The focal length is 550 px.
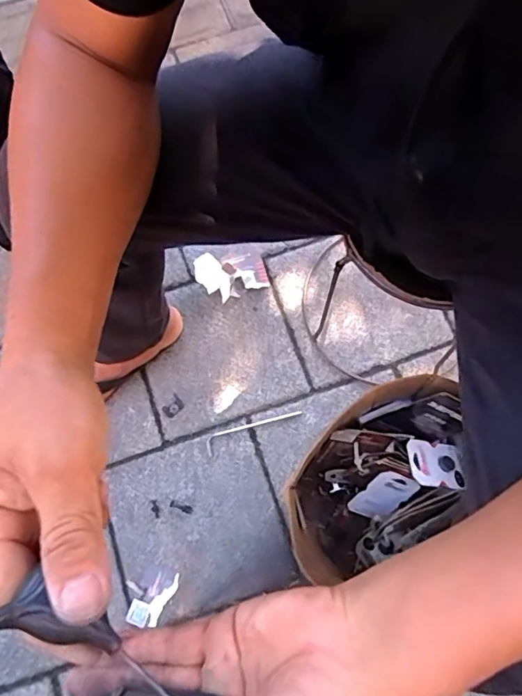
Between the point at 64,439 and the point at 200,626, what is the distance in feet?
0.470

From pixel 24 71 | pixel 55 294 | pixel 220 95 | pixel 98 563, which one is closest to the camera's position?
pixel 98 563

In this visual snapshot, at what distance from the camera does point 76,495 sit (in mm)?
251

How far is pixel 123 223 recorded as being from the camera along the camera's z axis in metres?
0.365

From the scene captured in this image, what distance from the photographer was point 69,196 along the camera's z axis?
13.24 inches

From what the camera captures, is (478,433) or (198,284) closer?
(478,433)

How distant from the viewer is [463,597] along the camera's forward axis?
0.274 metres

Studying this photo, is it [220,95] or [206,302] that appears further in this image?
[206,302]

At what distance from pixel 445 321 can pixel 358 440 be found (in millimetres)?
308

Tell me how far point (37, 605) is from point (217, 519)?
60.5cm

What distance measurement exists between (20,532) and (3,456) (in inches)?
1.46

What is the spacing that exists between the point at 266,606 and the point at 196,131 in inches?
13.88

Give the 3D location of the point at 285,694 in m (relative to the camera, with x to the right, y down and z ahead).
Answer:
(0.012, 0.166, 0.262)

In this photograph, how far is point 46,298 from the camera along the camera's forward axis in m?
0.312

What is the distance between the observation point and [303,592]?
0.297m

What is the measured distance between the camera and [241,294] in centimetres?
92.6

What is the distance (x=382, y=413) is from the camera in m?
0.760

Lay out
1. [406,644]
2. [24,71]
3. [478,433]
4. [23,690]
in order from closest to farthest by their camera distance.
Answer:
[406,644] < [24,71] < [478,433] < [23,690]

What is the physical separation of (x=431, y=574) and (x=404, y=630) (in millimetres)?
32

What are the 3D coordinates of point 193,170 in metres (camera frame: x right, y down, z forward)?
(-0.056, -0.146, 0.451)

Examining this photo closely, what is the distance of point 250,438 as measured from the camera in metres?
0.859

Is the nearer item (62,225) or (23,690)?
(62,225)

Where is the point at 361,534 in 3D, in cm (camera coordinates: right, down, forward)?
(14.2, 26.2, 77.2)
